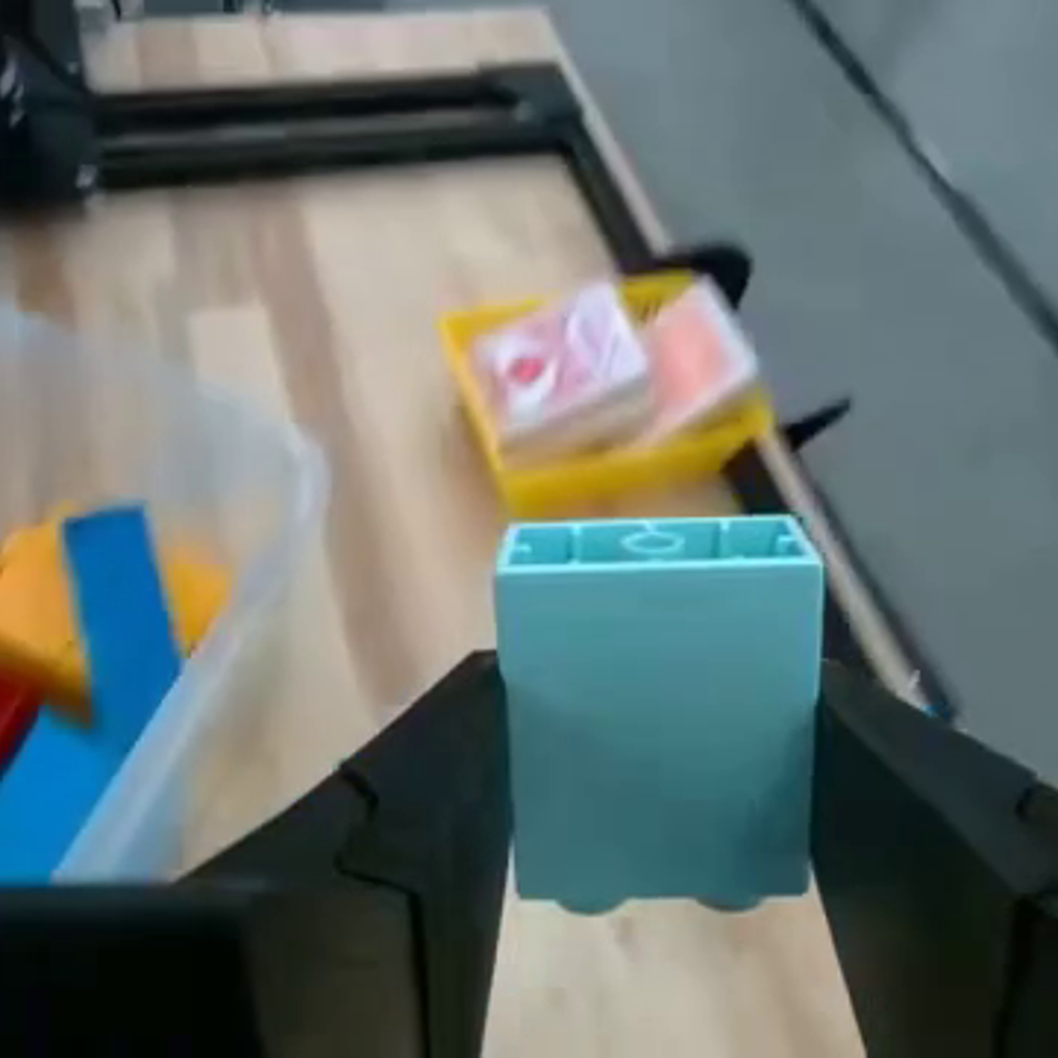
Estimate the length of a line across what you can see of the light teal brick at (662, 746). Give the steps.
Actual size ~ 4.1 cm
Edge pixels: (658, 517), (666, 896)
Size in the image = sqrt((666 - 658)**2 + (896 - 517)**2) = 379 px
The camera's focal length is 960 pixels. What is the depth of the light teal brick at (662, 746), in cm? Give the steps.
Depth = focal length * actual size / size in the image = 960 * 4.1 / 379 = 10.4 cm
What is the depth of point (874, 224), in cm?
211.2
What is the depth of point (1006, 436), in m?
1.835
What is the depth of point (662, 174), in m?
2.075
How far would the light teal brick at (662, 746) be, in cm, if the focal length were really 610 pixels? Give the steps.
Depth = focal length * actual size / size in the image = 610 * 4.1 / 379 = 6.6 cm
